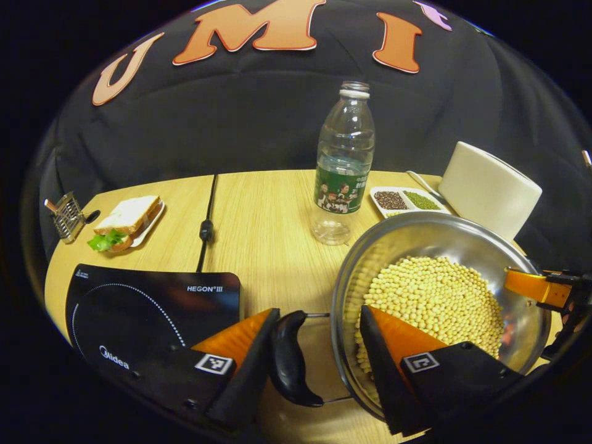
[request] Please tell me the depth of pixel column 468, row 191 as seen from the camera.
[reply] 11 in.
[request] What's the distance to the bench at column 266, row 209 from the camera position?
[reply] 13 in.
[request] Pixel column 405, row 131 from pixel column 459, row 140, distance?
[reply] 9 in.
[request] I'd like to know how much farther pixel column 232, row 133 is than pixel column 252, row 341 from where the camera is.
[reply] 15 in.
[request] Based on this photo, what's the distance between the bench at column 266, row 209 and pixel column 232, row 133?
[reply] 12 in.
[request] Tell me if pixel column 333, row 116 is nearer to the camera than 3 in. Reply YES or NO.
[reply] NO.
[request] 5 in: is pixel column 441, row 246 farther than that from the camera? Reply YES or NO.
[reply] YES.
